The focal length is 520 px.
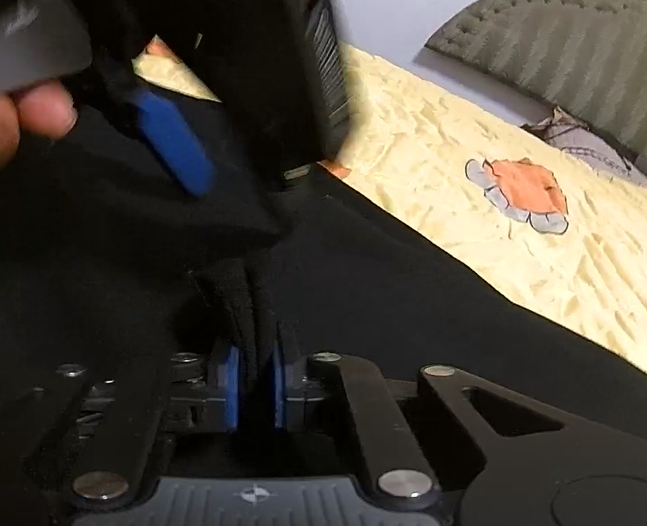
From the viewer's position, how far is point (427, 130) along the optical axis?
1.608 feet

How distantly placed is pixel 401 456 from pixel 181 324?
105 millimetres

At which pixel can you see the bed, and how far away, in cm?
[572,246], 38.6 cm

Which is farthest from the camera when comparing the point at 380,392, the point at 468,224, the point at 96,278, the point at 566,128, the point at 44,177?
the point at 566,128

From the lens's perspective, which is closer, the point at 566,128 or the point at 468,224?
the point at 468,224

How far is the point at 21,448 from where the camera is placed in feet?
0.194

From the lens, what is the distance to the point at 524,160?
53.8 centimetres

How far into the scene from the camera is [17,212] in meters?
0.177

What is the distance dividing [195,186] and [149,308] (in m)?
0.085

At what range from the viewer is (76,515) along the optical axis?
0.167ft

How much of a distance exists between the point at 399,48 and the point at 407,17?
9.0 centimetres

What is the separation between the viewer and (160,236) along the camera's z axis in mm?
182

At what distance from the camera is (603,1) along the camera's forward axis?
1.044m

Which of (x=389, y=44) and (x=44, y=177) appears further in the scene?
(x=389, y=44)

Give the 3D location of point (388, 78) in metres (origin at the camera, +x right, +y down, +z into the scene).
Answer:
(0.087, -0.234, 0.634)

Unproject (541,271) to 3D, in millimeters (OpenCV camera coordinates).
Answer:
(145, 8, 325)

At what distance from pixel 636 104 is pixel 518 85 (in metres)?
0.327

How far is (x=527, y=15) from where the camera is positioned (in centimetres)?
114.1
